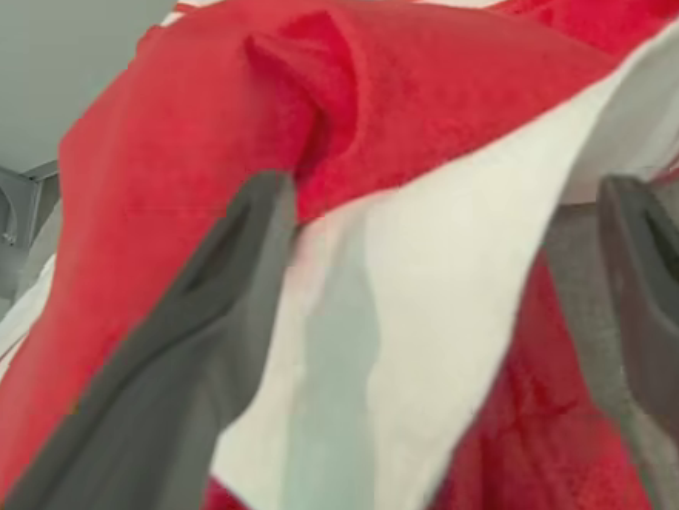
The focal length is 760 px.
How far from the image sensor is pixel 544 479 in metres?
0.142

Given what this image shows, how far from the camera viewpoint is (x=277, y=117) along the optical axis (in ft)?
0.450

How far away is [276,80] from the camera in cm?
13.7

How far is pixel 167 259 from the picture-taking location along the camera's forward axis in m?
0.132

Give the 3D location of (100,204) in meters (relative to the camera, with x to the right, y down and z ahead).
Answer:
(-0.041, -0.009, 0.135)

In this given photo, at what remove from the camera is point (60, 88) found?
0.663m

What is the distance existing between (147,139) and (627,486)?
10.9 centimetres

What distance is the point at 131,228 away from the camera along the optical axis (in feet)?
0.435

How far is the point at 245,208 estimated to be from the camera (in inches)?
3.82

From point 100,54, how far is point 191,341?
1.953 ft

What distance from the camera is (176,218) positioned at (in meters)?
0.132

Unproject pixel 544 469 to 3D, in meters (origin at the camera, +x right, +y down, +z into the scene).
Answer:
(0.039, 0.040, 0.143)

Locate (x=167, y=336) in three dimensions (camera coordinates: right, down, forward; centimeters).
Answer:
(-1.7, 0.8, 7.9)

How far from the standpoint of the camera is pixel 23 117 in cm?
70.6
